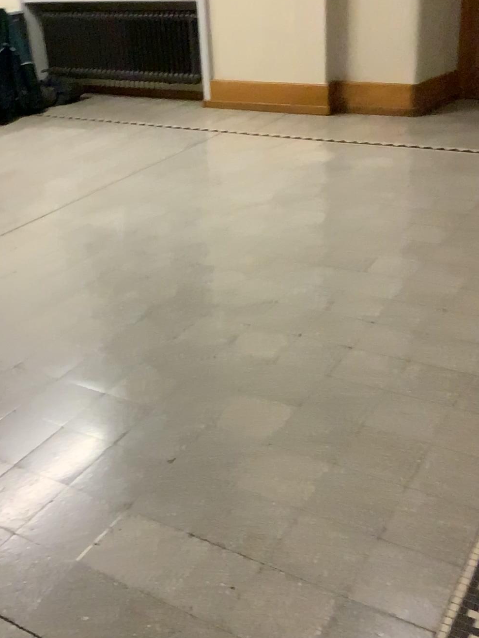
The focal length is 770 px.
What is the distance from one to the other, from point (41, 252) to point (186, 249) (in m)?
0.69

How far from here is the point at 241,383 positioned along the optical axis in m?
2.48

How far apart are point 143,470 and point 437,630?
0.87 metres

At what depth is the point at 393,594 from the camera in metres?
1.70

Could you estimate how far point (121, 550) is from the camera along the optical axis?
1.86 metres

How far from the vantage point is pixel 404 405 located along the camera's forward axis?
2331mm

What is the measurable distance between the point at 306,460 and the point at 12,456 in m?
0.84

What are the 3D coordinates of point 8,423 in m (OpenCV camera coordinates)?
(-0.70, 0.32, 2.35)

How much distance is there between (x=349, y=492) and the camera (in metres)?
2.00

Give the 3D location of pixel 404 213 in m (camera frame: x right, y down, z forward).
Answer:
(0.81, -0.52, 3.78)

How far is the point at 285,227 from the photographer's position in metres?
3.70

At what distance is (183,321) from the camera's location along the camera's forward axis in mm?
2892

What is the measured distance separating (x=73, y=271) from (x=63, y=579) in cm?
183

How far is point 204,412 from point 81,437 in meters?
0.37

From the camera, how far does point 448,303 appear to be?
2899 millimetres

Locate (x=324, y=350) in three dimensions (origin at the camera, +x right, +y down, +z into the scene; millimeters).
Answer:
(290, 108, 2644)

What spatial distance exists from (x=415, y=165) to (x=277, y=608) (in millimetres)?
3279

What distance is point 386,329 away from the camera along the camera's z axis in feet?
9.03
